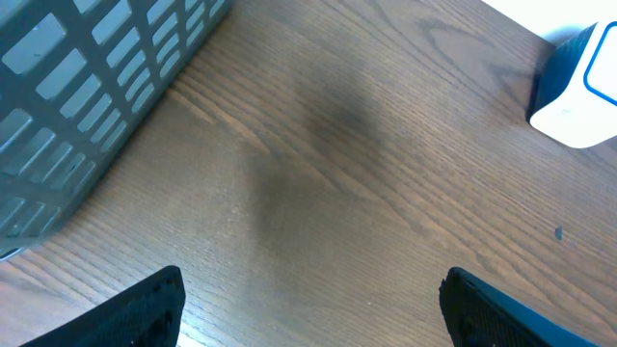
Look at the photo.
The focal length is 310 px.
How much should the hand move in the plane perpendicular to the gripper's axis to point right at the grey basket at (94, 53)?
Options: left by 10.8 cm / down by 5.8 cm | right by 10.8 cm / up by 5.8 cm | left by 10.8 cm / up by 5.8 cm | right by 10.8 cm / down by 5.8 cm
left by 10.8 cm / up by 5.8 cm
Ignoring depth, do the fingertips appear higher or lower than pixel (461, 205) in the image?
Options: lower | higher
lower
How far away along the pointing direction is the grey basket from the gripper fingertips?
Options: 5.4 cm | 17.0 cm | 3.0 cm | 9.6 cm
9.6 cm
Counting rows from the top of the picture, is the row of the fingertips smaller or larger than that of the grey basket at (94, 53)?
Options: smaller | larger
larger
